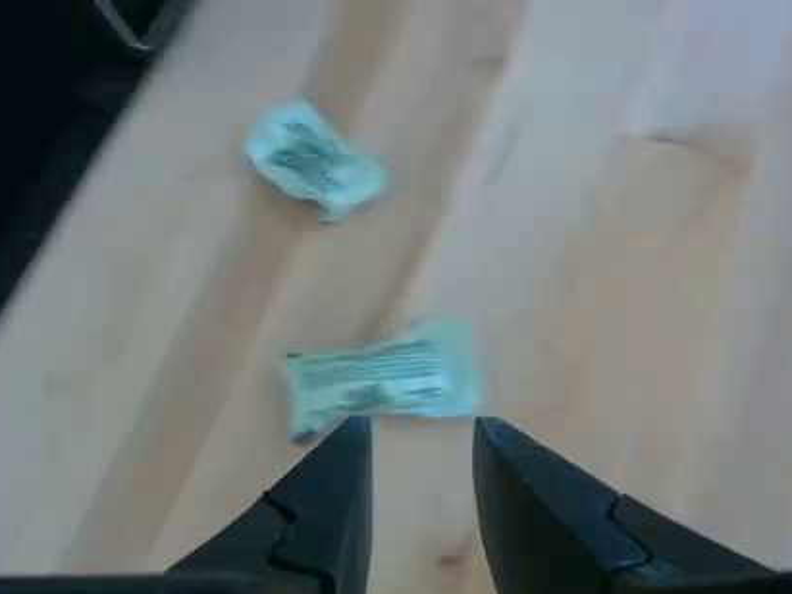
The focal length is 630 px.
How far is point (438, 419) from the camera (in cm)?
18.9
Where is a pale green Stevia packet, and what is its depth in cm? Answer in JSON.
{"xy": [407, 375], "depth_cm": 18.7}
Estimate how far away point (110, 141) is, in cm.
24.9
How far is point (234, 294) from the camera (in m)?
0.215
